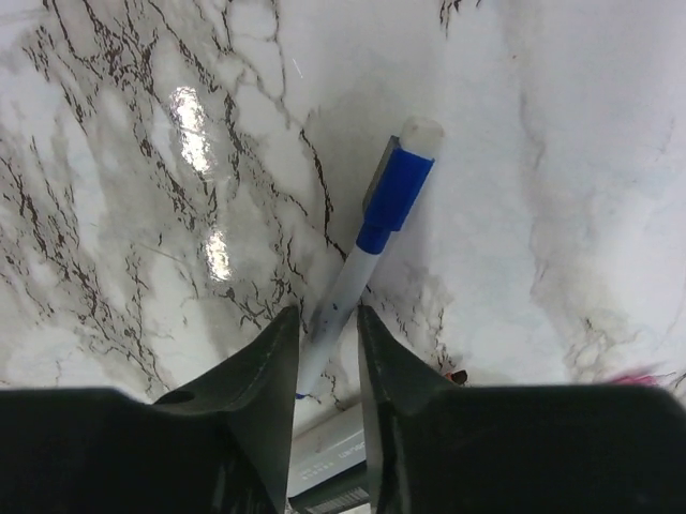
Query: Tell me how far it is between pixel (429, 85) and pixel (26, 314). I need it in mm. Return JSON.
Result: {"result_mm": 159}
Query: Report the depth value at pixel (429, 85). I need it in mm. Return JSON.
Result: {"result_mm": 113}
Query: What's the depth of pixel (176, 197) in this frame in mm? Return JSON.
Result: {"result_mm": 129}
Query: How far off is pixel (628, 321) from whoever took this picture in mm? Return JSON.
Result: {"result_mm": 154}
